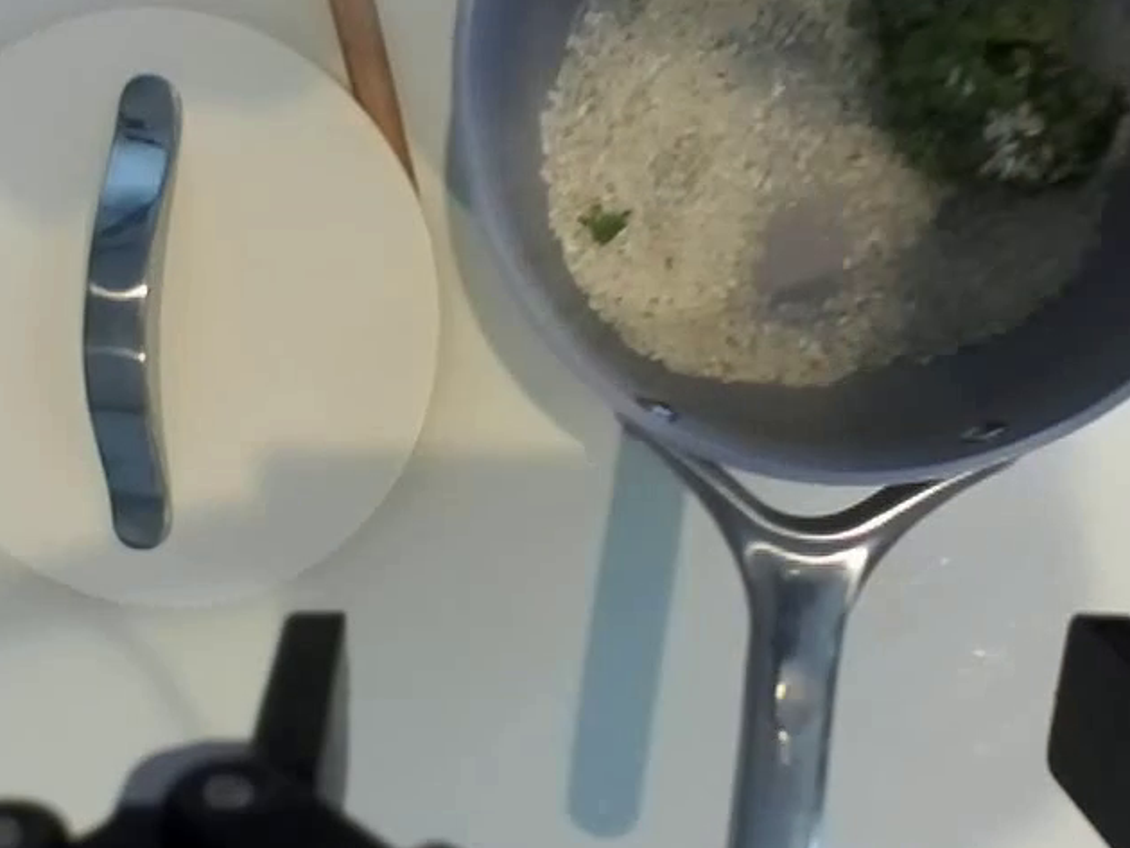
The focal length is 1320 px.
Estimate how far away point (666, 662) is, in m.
0.462
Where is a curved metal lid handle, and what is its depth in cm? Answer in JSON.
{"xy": [142, 160], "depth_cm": 43.3}
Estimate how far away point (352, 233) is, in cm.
43.9
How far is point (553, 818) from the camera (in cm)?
47.9
